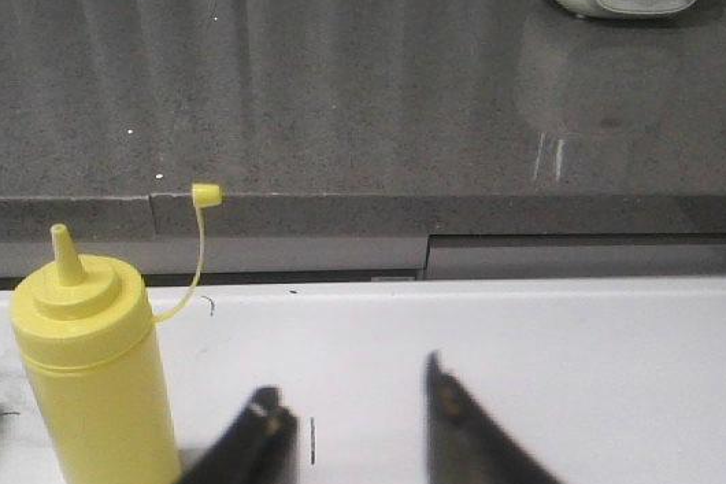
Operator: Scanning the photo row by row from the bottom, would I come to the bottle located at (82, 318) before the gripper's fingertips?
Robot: No.
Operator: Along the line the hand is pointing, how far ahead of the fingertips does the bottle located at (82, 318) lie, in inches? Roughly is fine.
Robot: 7 in.
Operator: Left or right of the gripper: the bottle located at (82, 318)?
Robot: Left.
